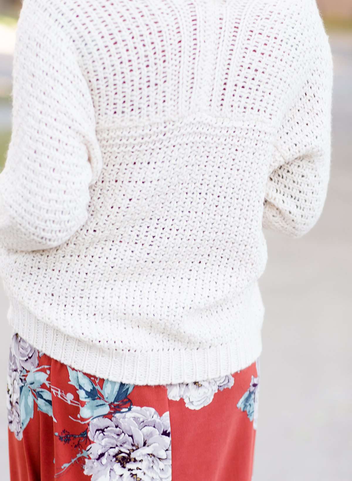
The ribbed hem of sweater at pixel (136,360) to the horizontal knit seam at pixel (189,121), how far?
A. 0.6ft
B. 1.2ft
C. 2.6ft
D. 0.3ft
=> B
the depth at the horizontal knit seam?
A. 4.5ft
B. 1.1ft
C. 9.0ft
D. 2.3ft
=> A
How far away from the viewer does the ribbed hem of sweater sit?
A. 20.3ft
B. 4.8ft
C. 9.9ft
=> B
